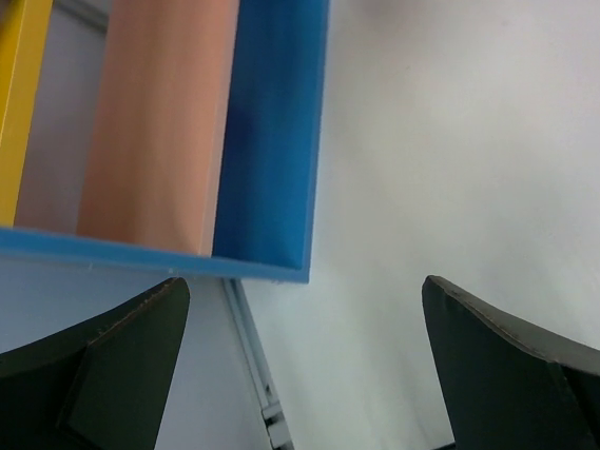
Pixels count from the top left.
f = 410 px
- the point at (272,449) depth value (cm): 43
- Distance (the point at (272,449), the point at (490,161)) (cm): 35
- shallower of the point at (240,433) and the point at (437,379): point at (437,379)
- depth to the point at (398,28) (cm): 40
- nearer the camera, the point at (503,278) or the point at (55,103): point at (503,278)
